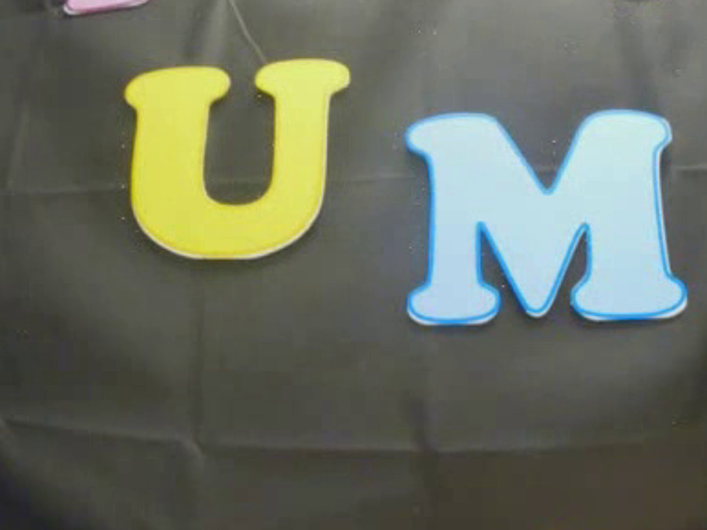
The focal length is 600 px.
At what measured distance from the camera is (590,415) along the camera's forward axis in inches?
25.48

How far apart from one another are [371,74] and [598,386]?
0.522 meters

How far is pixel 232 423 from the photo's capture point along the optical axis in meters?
0.683

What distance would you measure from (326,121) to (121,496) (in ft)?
2.031

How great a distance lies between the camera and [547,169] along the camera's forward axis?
0.680m

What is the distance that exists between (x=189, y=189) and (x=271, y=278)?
16.5 centimetres

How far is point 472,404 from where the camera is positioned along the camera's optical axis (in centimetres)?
65.8

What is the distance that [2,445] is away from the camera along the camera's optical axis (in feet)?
2.323

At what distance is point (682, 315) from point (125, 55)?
33.33 inches

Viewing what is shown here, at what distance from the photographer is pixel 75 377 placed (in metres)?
0.704

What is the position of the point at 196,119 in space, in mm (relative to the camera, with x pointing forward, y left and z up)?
(710, 202, 211)

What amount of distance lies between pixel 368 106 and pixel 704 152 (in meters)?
0.447

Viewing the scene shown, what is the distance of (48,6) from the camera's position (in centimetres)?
75.4

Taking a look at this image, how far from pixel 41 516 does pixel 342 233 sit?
642mm

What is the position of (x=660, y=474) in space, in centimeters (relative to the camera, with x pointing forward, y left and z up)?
(63.6, -39.4, -30.6)

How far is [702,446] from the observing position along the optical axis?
0.634 m

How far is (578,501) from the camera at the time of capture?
642 millimetres

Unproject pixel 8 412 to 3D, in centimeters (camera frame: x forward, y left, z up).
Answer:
(70.9, 49.7, -23.1)
